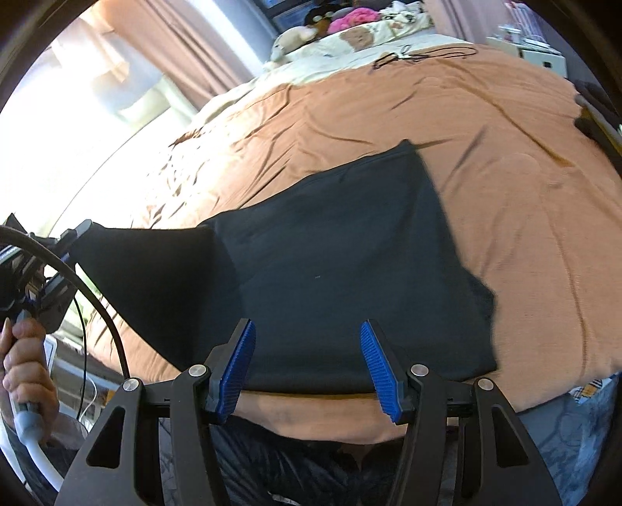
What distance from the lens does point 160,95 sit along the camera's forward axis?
4.090 ft

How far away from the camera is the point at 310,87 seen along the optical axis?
0.75 m

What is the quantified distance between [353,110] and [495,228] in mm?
441

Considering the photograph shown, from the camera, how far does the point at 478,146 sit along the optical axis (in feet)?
0.82

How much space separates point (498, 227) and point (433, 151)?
155mm

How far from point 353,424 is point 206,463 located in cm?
14.4

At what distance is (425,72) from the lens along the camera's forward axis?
1.477 feet

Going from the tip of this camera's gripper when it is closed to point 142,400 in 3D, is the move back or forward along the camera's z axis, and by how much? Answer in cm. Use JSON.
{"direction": "back", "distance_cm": 7.1}

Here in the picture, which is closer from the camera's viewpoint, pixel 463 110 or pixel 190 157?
pixel 463 110

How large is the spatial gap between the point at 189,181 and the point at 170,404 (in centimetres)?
86.5

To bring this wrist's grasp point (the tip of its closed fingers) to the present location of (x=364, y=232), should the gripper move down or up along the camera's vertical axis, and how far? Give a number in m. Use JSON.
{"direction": "up", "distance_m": 0.073}

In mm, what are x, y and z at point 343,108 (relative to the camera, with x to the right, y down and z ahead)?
(81, -380, 505)

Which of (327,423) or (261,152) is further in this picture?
(261,152)

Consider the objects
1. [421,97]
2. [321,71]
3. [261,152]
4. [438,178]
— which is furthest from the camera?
[321,71]

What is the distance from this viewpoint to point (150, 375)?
311 mm

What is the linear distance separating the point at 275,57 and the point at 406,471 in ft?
6.13

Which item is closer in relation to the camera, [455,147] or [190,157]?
[455,147]

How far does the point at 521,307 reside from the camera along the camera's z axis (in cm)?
13.6

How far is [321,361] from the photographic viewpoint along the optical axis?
0.641 feet

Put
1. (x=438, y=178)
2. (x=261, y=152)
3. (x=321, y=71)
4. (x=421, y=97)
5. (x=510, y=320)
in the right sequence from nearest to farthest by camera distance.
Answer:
(x=510, y=320) < (x=438, y=178) < (x=421, y=97) < (x=261, y=152) < (x=321, y=71)

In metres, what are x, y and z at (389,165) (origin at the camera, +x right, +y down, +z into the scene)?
(0.106, -0.136, 0.301)

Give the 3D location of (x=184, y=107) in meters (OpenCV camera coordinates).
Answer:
(-0.941, -1.205, 1.417)

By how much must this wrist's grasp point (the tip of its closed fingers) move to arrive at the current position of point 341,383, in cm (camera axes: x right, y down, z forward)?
(2.3, 5.1, 4.6)

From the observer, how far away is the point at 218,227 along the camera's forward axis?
0.39 meters

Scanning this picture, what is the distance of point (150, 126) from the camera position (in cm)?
116.4

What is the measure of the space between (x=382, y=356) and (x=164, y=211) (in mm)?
884

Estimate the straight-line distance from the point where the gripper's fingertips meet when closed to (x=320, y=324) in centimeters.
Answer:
9.2
